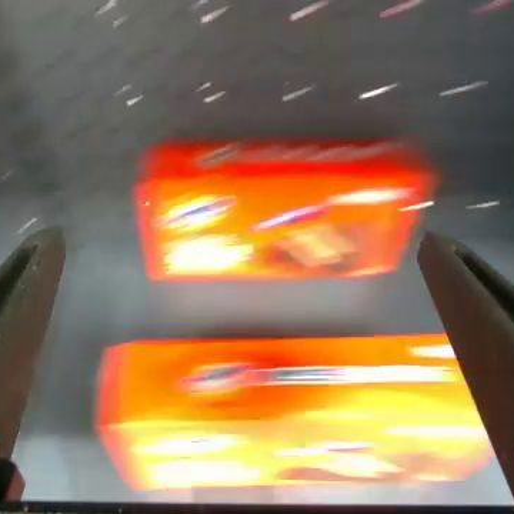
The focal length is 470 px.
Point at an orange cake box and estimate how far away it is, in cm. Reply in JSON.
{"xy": [260, 209], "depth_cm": 33.9}
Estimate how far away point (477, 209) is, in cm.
39.5
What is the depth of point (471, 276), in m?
0.099
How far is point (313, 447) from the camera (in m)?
0.239
